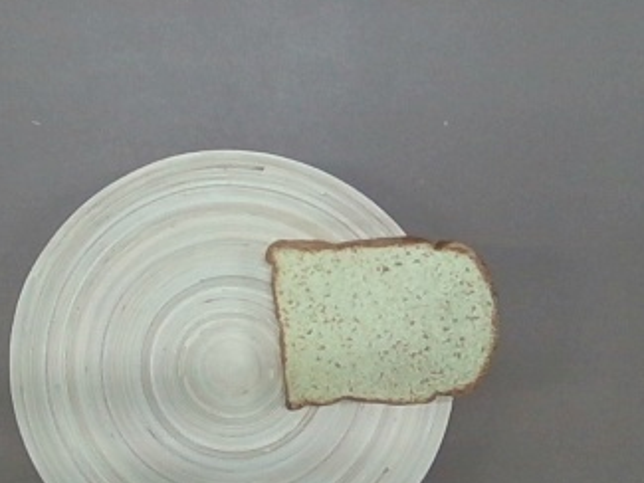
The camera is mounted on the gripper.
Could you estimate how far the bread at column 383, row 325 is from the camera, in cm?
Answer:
49.8 cm.
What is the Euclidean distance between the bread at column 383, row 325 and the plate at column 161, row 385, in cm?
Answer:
16.1 cm.
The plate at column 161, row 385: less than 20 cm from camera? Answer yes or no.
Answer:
No.
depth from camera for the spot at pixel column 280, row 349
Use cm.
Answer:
53.4 cm.
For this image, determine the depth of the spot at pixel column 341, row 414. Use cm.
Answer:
53.5 cm.
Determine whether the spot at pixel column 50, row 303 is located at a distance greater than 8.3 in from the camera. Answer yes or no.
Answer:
Yes.
